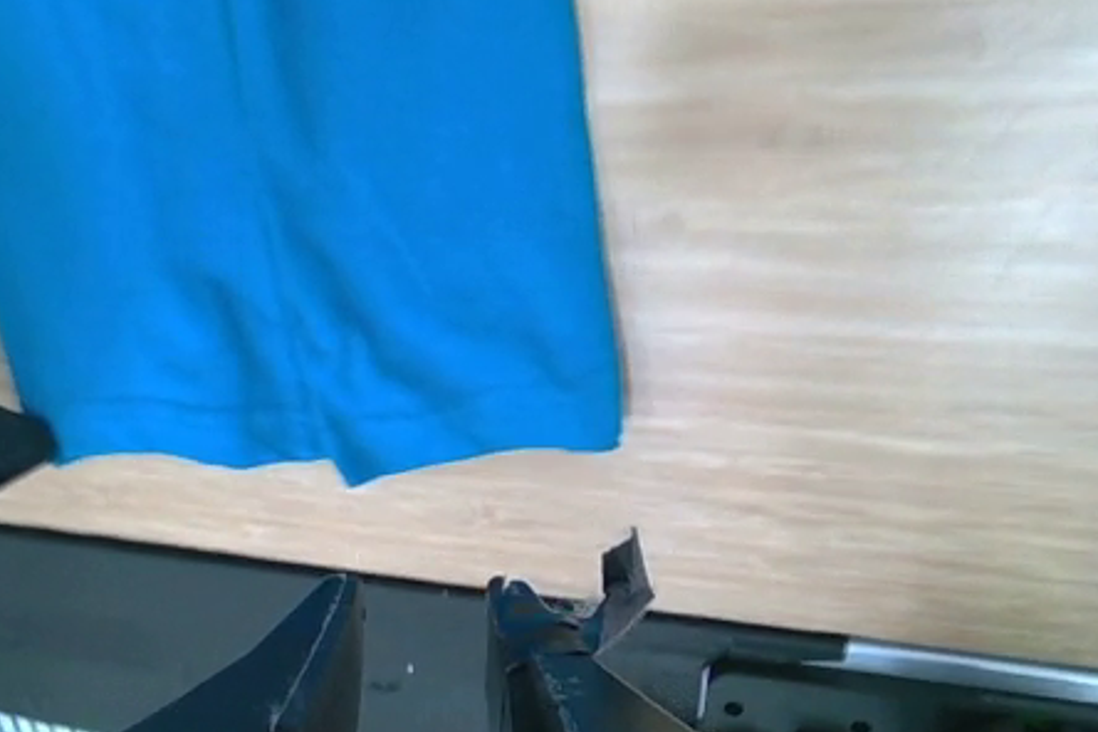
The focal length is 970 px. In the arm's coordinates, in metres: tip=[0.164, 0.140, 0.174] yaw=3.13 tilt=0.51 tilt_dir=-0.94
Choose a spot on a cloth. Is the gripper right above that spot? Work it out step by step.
Cloth: pixel (263, 129)
Spot straight below the gripper: (602, 304)
Gap right in the image ≈ -0.105 m
Gap up in the image ≈ 0.044 m
Image right, in the arm's axes = (cos(yaw), sin(yaw)) = (cos(3.13), sin(3.13)) = (-1.000, 0.012)
Image up, in the arm's axes = (-sin(yaw), cos(yaw)) = (-0.012, -1.000)
Move = gap right × image right + gap up × image up = -0.105 × (-1.000, 0.012) + 0.044 × (-0.012, -1.000) = (0.104, -0.045) m
New position = tip + move = (0.164, 0.140) + (0.104, -0.045) = (0.268, 0.095) m
Distance to move = √(0.104² + (-0.045)²) = 0.113 m
Lined up (within 0.02 m)? 0.113 ≥ 0.02, so no
